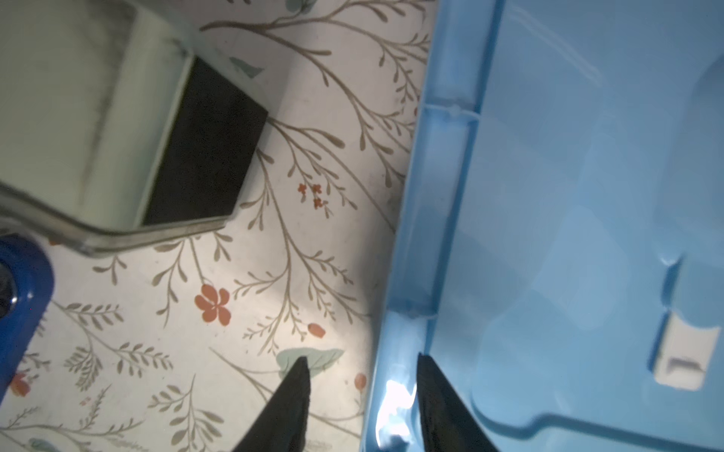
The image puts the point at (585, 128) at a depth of 9 cm.
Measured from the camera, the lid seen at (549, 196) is 10 cm away.
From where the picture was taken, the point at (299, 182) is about 11 cm away.
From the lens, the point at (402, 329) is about 10 cm away.
